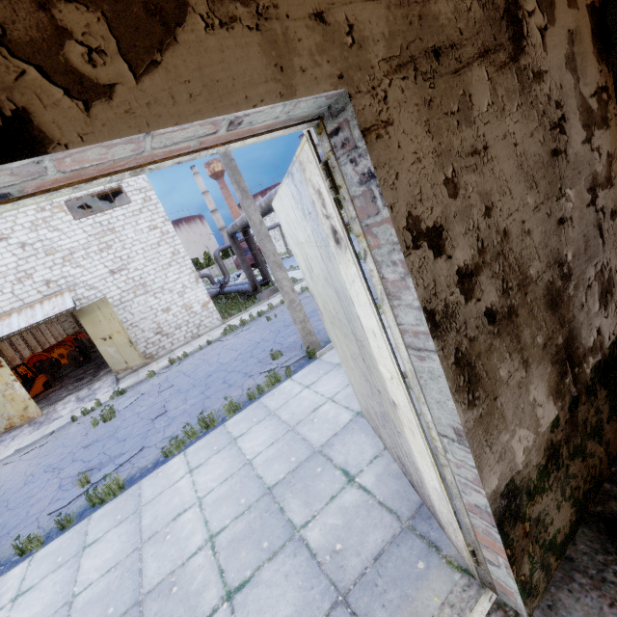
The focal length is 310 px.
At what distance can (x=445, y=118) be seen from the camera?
70.3 inches

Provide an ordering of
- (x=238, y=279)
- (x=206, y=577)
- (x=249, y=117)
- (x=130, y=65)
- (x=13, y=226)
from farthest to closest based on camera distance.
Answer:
(x=238, y=279), (x=13, y=226), (x=206, y=577), (x=249, y=117), (x=130, y=65)

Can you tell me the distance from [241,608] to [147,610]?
56.0 inches

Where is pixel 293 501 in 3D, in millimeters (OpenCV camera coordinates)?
(-218, 2815, 4492)

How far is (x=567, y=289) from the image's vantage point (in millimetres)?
2559

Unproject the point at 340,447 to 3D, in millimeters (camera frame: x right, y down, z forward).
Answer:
(536, 2311, 5117)

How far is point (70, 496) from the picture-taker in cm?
714

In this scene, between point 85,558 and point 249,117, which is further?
point 85,558

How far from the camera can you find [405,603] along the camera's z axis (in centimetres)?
289

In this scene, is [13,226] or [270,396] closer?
[270,396]

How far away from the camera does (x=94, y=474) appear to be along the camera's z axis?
25.6 ft

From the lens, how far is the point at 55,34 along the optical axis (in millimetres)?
933

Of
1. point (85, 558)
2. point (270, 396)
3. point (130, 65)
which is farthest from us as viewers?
point (270, 396)

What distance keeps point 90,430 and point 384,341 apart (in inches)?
494

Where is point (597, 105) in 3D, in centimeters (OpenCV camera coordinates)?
(256, -180, 274)

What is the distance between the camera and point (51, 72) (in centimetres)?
93

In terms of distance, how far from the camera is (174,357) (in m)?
16.5

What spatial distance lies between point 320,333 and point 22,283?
15.2 m

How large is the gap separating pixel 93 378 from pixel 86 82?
21264mm

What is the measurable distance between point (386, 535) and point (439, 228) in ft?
11.6

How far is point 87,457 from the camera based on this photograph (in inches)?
354

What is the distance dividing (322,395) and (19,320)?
15.7 meters

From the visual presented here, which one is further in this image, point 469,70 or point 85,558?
point 85,558
